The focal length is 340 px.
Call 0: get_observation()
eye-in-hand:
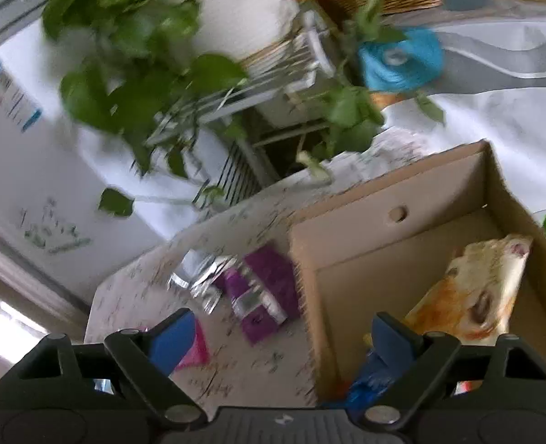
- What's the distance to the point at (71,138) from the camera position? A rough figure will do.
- Its depth is about 37 cm.
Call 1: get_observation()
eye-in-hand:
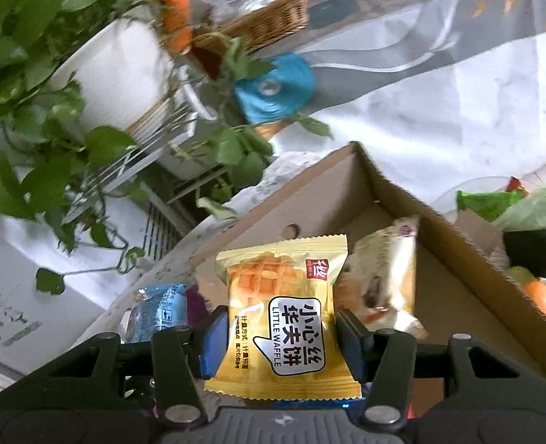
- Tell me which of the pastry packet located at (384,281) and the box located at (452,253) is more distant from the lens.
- The box, I'd say.
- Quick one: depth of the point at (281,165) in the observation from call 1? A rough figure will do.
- 50 cm or so.
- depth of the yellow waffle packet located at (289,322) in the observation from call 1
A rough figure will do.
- 12 cm.
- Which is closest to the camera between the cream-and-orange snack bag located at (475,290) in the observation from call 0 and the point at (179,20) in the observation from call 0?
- The cream-and-orange snack bag located at (475,290) in the observation from call 0 is nearer.
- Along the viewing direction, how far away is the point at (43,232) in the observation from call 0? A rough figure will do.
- Somewhere near 56 cm.
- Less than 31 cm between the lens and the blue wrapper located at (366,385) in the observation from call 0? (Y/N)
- Y
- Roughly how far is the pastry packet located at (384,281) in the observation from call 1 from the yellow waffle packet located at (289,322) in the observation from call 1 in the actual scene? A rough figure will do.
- About 11 cm apart.
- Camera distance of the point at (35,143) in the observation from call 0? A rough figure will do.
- It's about 37 cm away.
